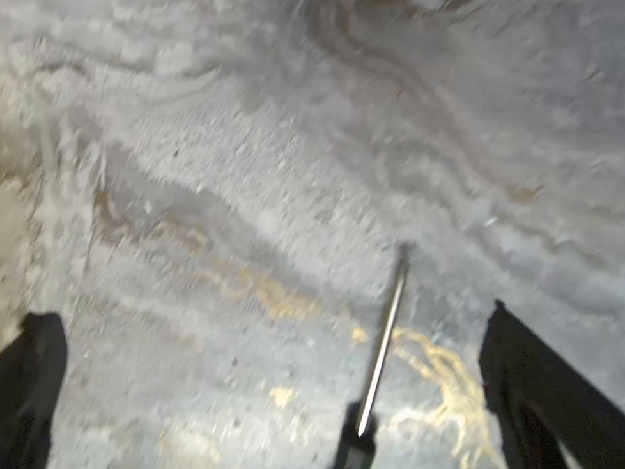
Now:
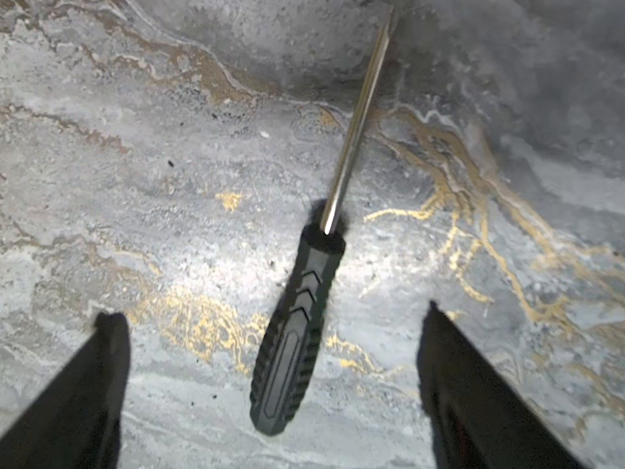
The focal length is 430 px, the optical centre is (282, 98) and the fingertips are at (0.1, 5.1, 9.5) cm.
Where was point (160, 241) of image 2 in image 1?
[222, 429]
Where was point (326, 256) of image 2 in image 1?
[362, 455]
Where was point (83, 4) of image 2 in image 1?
[175, 230]
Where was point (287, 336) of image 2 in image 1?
out of view
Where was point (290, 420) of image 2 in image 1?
out of view
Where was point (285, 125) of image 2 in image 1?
[327, 337]
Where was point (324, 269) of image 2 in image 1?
[361, 467]
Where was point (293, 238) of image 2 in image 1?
[333, 435]
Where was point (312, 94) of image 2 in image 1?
[347, 313]
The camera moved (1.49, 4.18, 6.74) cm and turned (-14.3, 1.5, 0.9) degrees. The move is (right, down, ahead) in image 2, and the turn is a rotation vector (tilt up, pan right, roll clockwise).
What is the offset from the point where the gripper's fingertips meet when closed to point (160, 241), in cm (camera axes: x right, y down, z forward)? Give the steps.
In image 1: (222, 429)
Lens distortion: small
With the camera's turn undone = (222, 429) rotated by (14.3, -1.5, -0.9) degrees = (223, 285)
Parallax in x = 223 − 160 = 63 px
Pixels from centre = 223 − 282 = -59 px
Depth = (focal length × move right − pixels from centre × move ahead) ÷ parallax = (430 × 1.49 − (-59) × 6.74) ÷ 63 = (640.7 − (-397.66)) ÷ 63 = 1038.36 ÷ 63 = 16.5 cm
Right of the camera ≈ -4.7 cm
Down from the camera ≈ 5.1 cm
Offset = (right, down, depth) − fingertips = (-4.7, 5.1, 16.5) − (0.1, 5.1, 9.5) = (-4.8, 0.0, 7.0) cm
Would the fingertips close on that exact spot? no
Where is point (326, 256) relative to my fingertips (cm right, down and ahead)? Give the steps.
In image 1: (362, 455)
Lens distortion: small, but non-square pixels can throw off triangulation
Depth by eye ≈ 14.1 cm
Right of the camera ≈ 1.4 cm
Down from the camera ≈ 4.8 cm
Offset = (right, down, depth) − fingertips = (1.4, 4.8, 14.1) − (0.1, 5.1, 9.5) = (1.3, -0.3, 4.6) cm
Would the fingertips close on that exact spot? no
